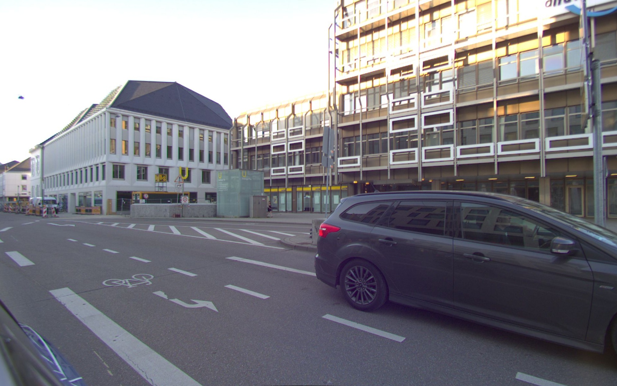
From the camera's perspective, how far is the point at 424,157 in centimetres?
2417

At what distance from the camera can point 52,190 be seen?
6096 cm

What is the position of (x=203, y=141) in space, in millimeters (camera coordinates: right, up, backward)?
(-15903, 7851, -50841)

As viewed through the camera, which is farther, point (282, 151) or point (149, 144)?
point (149, 144)

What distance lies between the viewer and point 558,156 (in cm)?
1929

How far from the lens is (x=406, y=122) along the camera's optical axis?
2618 cm

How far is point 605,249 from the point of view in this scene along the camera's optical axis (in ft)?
8.47

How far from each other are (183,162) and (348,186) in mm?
27952

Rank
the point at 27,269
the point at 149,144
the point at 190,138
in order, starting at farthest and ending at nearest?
1. the point at 190,138
2. the point at 149,144
3. the point at 27,269

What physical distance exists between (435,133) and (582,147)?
29.1 ft

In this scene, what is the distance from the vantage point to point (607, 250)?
252 centimetres

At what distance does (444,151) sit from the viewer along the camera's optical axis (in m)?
24.2

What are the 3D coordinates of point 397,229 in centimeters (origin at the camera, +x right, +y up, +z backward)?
(110, -42, -376)

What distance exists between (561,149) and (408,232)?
21329 mm

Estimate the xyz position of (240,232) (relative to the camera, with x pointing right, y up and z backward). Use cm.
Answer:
(-276, -174, -1405)

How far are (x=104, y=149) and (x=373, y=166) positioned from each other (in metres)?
34.7

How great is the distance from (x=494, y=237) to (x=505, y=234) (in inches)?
4.7

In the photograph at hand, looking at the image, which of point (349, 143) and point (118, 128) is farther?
point (118, 128)

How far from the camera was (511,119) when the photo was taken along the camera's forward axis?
2318cm

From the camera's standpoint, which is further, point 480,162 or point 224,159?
point 224,159

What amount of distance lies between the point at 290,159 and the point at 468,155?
73.0 ft

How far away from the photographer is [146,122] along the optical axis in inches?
1748

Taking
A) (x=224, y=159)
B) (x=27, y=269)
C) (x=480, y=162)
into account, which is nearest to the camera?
(x=27, y=269)
